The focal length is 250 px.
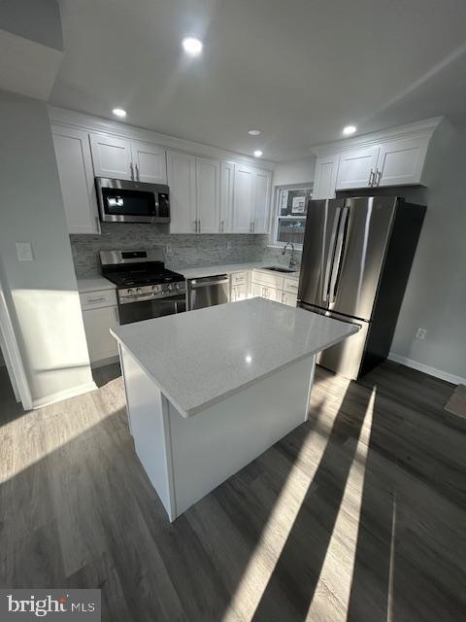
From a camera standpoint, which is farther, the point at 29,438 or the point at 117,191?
the point at 117,191

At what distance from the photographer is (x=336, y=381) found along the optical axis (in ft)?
9.09

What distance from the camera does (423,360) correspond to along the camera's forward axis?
2.99 m

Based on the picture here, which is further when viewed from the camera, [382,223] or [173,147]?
[173,147]

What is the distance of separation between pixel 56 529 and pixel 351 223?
3.13 metres

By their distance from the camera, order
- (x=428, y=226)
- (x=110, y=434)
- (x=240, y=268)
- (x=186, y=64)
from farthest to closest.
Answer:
(x=240, y=268)
(x=428, y=226)
(x=110, y=434)
(x=186, y=64)

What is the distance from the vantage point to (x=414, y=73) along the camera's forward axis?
1622 mm

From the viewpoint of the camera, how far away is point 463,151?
96.5 inches

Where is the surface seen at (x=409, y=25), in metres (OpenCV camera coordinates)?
(0.87, -1.41, 1.26)

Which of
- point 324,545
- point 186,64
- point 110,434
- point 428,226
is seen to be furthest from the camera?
point 428,226

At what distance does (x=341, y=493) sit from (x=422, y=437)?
3.16ft

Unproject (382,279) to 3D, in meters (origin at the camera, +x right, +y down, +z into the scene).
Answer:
(1.43, -0.30, 2.45)

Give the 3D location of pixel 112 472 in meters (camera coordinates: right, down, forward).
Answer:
(-0.79, 1.05, 1.66)

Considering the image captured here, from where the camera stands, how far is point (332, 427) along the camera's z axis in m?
2.09

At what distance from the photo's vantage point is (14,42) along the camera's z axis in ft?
4.11

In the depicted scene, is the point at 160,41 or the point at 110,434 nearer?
the point at 160,41

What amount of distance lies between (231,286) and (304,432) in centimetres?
237

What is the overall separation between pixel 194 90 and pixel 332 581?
3.14m

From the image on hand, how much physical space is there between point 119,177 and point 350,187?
8.42 feet

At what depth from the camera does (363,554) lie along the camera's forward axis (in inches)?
50.7

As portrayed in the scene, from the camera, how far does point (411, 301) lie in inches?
118

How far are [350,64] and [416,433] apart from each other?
2.67 metres

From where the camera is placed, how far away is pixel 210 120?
2.50m
